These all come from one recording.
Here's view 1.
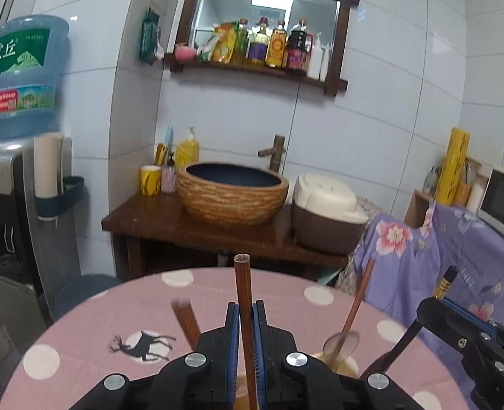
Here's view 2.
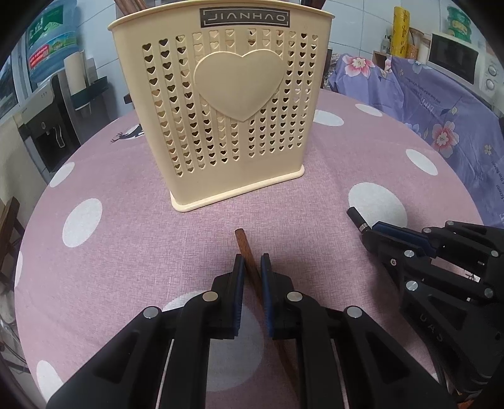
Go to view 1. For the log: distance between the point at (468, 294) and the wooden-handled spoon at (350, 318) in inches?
32.2 inches
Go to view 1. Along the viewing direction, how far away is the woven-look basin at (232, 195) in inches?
29.4 inches
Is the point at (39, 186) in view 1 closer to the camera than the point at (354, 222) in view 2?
no
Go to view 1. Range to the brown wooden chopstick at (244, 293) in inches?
4.4 inches
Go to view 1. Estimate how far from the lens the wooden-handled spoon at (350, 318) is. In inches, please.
8.8 inches
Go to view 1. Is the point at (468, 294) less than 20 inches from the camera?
no
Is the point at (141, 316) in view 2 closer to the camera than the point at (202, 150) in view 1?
yes
